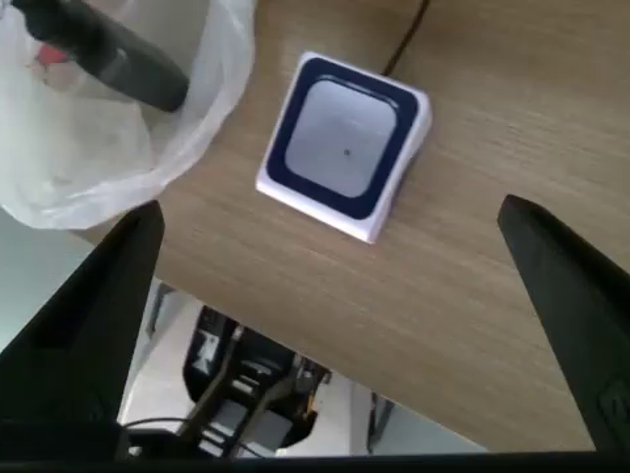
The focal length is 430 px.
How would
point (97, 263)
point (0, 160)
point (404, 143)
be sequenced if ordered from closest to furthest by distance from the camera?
point (97, 263)
point (404, 143)
point (0, 160)

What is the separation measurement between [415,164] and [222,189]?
161mm

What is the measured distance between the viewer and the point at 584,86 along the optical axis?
294 millimetres

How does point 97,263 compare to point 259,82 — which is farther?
point 259,82

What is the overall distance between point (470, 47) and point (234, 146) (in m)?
0.20

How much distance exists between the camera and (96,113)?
1.285 ft

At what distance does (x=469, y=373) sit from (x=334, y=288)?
115 mm

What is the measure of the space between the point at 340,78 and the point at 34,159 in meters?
0.27

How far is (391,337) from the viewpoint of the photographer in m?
0.33

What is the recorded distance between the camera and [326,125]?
278 millimetres

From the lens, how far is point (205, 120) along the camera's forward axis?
0.30 meters

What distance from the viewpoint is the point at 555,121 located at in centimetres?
29.9

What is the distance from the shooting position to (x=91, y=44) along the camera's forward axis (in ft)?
0.89

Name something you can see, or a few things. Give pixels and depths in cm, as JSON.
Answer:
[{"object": "scanner", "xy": [344, 145], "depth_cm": 27.6}, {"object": "bag", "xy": [74, 145], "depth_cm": 37.8}]

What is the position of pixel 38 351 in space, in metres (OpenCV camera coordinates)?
(-0.049, 0.020, 0.073)

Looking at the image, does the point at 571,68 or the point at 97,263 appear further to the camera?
the point at 571,68

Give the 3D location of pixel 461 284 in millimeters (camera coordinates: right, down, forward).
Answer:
(105, 35, 314)

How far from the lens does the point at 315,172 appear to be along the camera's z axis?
0.28 metres
